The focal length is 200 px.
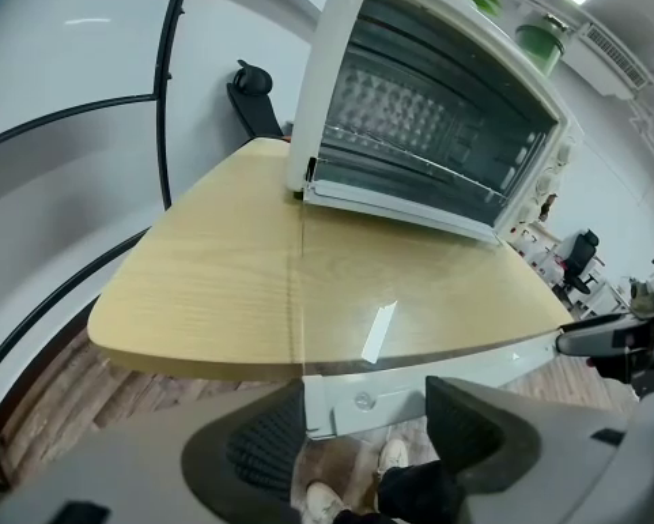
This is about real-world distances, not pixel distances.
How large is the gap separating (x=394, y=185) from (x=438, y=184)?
65mm

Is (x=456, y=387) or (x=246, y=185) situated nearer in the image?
(x=456, y=387)

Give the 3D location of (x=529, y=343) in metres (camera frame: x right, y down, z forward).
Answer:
(0.177, 0.071, 0.119)

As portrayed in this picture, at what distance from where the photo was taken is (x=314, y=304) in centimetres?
14.5

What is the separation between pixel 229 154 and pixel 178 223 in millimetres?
1245

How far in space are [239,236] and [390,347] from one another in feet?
0.52

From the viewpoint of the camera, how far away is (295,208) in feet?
0.80

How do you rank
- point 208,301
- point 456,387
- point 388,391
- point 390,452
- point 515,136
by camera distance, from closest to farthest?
point 456,387
point 388,391
point 208,301
point 515,136
point 390,452

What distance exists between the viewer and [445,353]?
5.04 inches

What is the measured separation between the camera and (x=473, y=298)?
18.3 cm

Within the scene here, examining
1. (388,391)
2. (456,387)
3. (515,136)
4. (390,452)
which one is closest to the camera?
(456,387)

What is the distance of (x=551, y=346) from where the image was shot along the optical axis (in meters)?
0.12

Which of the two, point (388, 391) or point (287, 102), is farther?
point (287, 102)

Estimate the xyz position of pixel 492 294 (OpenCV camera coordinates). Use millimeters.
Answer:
(199, 38, 196)

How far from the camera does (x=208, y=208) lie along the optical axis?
0.698ft

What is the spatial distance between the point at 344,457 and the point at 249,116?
1487mm

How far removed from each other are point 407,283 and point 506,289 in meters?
0.17

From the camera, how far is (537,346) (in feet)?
0.37

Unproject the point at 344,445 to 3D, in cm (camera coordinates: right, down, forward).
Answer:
(3.5, 63.2, 55.3)

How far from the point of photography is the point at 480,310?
0.17m

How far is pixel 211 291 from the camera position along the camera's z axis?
5.37 inches

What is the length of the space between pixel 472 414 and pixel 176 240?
9.02 inches

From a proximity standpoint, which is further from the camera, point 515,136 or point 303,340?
point 515,136
